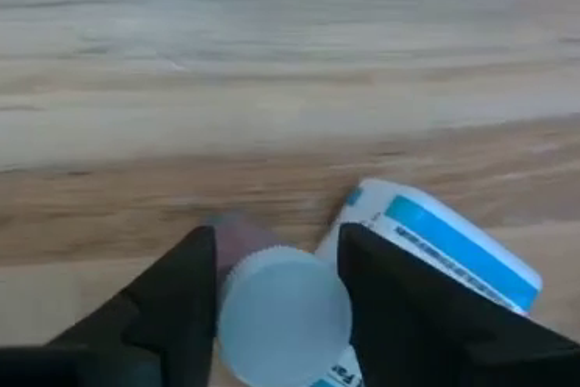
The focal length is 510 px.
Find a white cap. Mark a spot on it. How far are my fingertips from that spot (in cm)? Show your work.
Where the fingertips would meet: at (276, 249), depth ~ 11.0 cm
White cap: at (284, 314), depth ~ 9.1 cm
Forward = object depth - fingertip depth = 9.1 - 11.0 = -1.9 cm
Right of the fingertips ~ 0.0 cm
Down from the fingertips ~ 0.9 cm
Distance = sqrt(forward**2 + right**2 + down**2) = sqrt((-1.9)**2 + 0.0**2 + 0.9**2) = 2.1 cm
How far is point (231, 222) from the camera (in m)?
0.153
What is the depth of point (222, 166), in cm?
15.3
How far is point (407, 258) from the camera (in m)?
0.086
